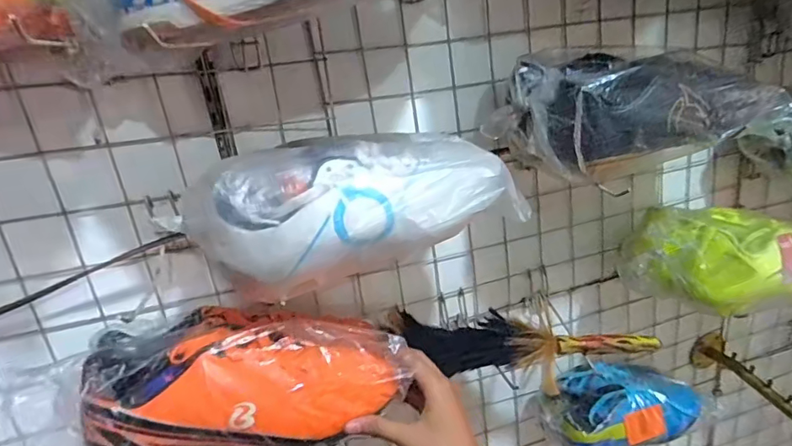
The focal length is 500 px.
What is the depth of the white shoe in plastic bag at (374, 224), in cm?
40.5
